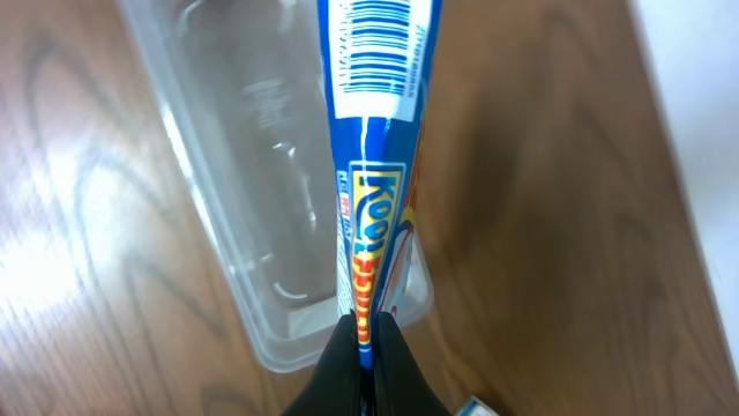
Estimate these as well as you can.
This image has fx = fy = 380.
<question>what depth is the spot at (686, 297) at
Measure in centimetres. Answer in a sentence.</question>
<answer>In this image, the depth of the spot at (686, 297) is roughly 44.4 centimetres.</answer>
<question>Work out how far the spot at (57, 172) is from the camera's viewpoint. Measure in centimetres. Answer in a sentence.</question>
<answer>The spot at (57, 172) appears at a camera distance of 31.2 centimetres.</answer>
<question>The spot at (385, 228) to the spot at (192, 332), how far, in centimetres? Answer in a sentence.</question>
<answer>The distance from the spot at (385, 228) to the spot at (192, 332) is 32.7 centimetres.</answer>
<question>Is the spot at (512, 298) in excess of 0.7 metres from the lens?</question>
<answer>no</answer>
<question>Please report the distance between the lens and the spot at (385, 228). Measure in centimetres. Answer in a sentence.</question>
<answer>The spot at (385, 228) is at a depth of 7.8 centimetres.</answer>
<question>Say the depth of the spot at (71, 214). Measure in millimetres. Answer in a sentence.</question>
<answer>The depth of the spot at (71, 214) is 316 millimetres.</answer>
